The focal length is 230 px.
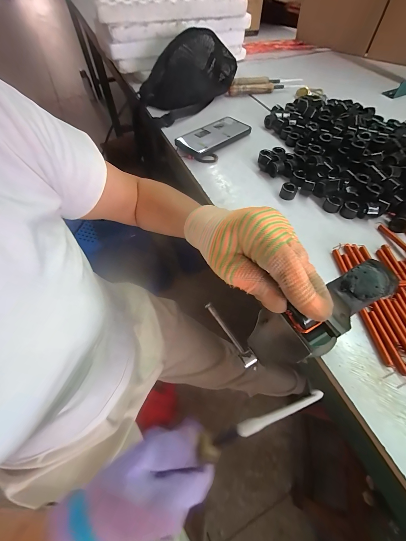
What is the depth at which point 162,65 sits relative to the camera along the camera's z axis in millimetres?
546

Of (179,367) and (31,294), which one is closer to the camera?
(31,294)

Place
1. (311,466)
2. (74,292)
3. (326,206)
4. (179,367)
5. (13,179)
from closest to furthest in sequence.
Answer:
(13,179)
(74,292)
(326,206)
(179,367)
(311,466)

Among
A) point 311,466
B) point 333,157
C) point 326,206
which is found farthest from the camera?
point 311,466

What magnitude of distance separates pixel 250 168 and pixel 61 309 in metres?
0.398

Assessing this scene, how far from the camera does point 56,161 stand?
0.211m

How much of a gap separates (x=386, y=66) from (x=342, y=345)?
100.0 centimetres

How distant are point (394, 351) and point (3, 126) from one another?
0.425 metres

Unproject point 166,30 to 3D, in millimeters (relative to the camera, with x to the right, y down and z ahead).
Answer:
(-95, -628, 595)

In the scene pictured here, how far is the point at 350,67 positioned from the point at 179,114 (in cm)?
64.4

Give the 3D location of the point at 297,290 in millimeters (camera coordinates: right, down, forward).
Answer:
(69, 14, 165)

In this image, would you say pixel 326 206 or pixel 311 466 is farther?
pixel 311 466

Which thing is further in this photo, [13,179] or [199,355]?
[199,355]

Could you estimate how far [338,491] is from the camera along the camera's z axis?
644 mm

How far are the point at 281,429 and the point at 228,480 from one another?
0.779ft

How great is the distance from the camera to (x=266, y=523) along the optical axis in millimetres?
693

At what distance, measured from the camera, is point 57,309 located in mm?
211

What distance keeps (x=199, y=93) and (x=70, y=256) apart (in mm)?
548

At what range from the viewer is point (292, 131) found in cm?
48.8

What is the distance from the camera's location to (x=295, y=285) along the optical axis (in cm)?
16.5

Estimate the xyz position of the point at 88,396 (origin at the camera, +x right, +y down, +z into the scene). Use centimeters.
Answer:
(-15.2, 16.8, 30.7)

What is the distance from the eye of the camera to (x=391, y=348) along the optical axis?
0.844ft

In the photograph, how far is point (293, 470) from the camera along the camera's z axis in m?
0.736
